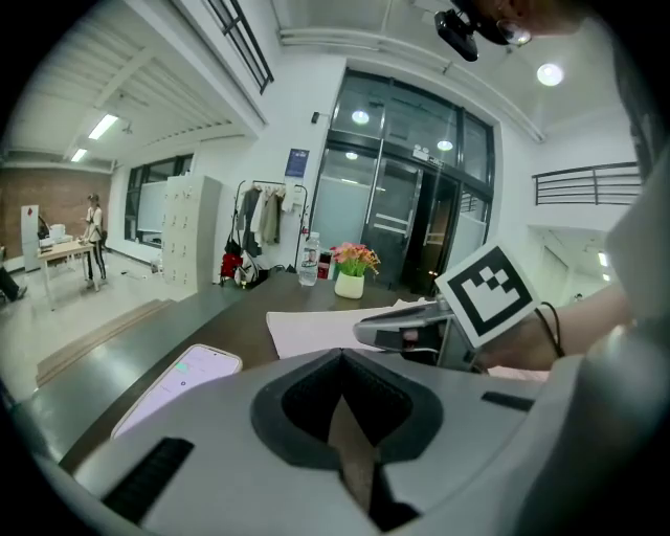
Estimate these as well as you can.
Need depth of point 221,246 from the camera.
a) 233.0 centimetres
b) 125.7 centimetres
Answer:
a) 233.0 centimetres
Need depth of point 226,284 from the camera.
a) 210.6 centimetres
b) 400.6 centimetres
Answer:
a) 210.6 centimetres
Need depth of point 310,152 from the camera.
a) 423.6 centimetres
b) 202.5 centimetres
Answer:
b) 202.5 centimetres
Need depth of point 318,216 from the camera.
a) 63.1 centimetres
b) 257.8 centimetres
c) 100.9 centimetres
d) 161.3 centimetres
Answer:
b) 257.8 centimetres
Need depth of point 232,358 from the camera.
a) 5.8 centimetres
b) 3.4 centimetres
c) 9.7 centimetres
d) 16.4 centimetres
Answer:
d) 16.4 centimetres
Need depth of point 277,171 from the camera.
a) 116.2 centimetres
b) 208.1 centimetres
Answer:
b) 208.1 centimetres
